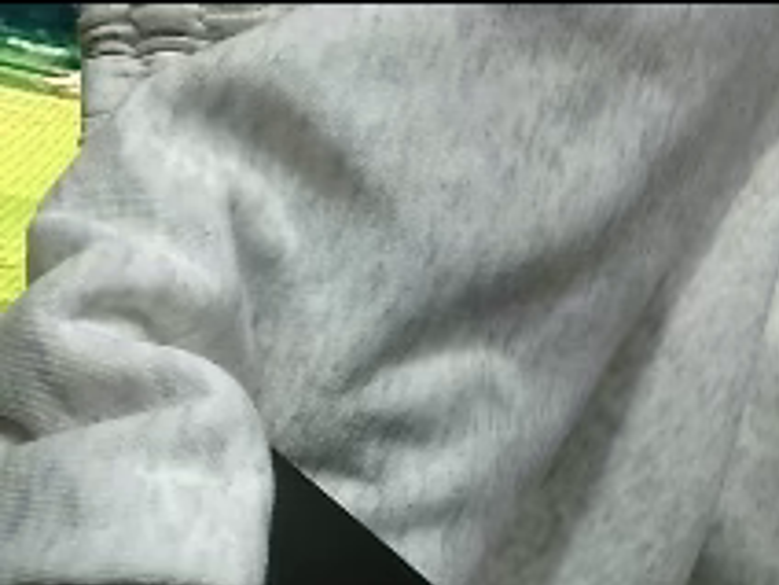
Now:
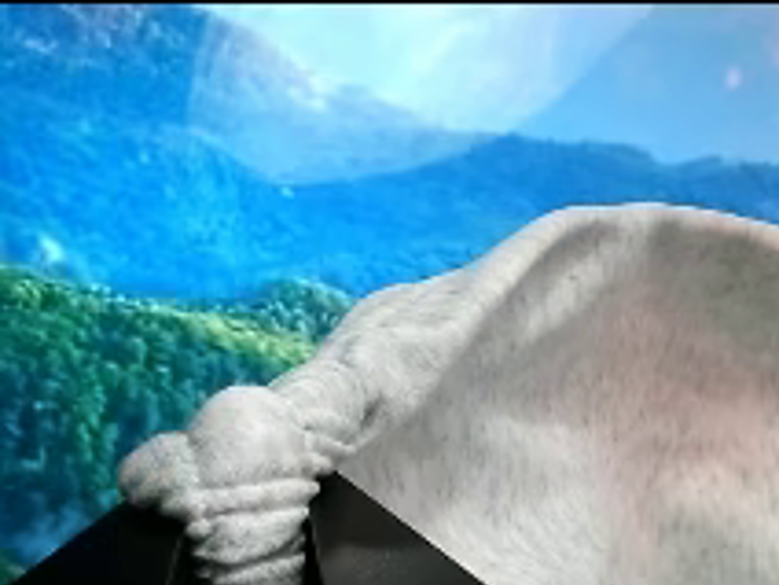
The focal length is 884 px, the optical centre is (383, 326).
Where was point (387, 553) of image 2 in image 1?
on the gripper
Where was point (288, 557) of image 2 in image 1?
moved
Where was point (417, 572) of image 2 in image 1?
on the gripper
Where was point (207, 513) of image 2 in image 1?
moved
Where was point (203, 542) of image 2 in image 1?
moved
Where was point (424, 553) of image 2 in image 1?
on the gripper
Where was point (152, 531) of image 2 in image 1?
on the gripper
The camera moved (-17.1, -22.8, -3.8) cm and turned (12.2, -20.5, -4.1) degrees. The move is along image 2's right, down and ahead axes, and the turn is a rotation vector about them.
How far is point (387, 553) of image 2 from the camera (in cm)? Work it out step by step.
In image 1: it moves with the camera, so can't triangulate
Depth ≈ 11.6 cm
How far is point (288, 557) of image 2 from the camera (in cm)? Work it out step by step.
In image 1: it moved, so can't triangulate
Depth ≈ 12.3 cm
